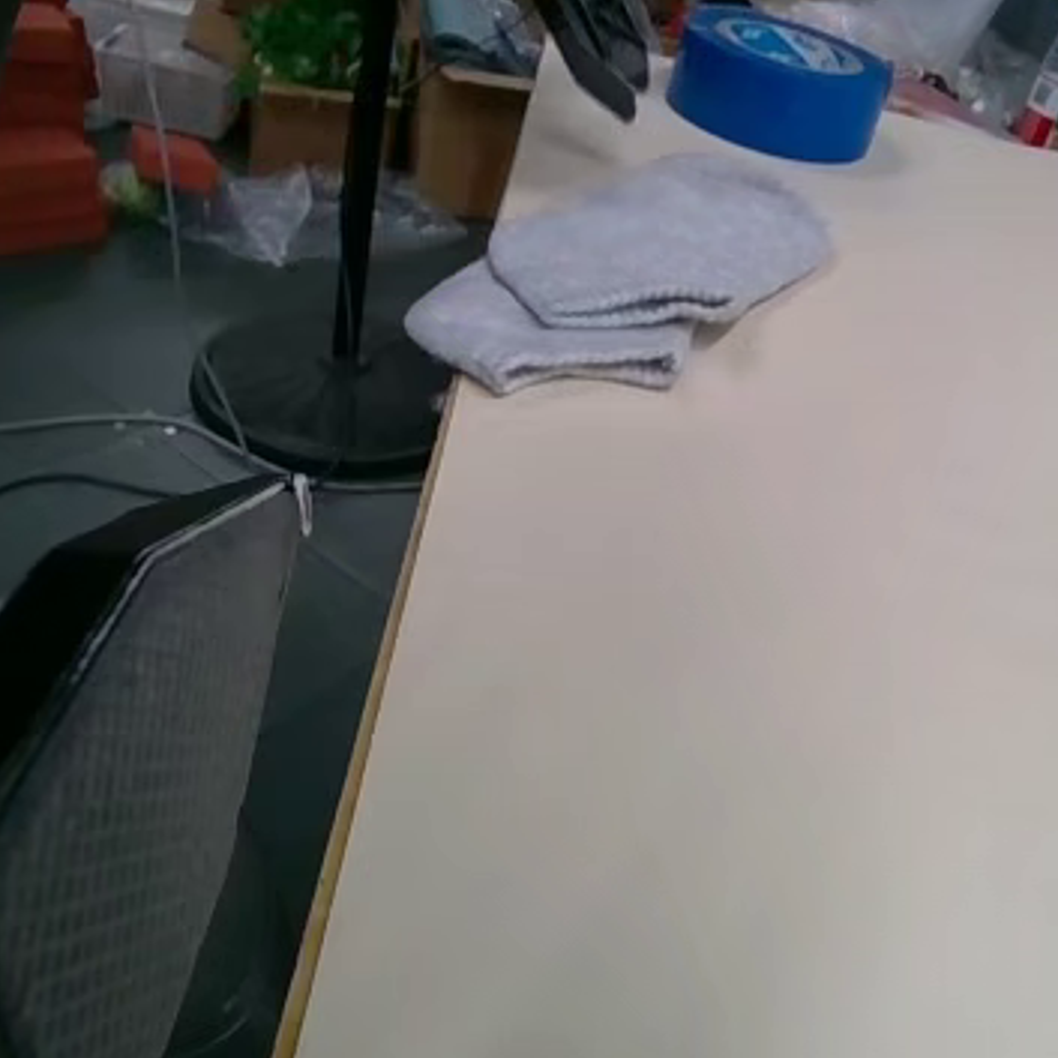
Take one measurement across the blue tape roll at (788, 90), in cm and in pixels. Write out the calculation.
True size ≈ 11.0 cm
Edge pixels: (680, 56), (877, 118)
Size in the image = √((877 − 680)² + (118 − 56)²) = 207 px
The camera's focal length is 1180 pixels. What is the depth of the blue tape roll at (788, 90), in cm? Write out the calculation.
Depth = focal length × true size / size in the image = 1180 × 11.0 / 207 = 62.7 cm
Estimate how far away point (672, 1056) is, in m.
0.184
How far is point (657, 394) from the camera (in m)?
0.357
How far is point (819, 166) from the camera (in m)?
0.597
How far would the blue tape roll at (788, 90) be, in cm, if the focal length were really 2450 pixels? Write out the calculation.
Depth = focal length × true size / size in the image = 2450 × 11.0 / 207 = 130.2 cm
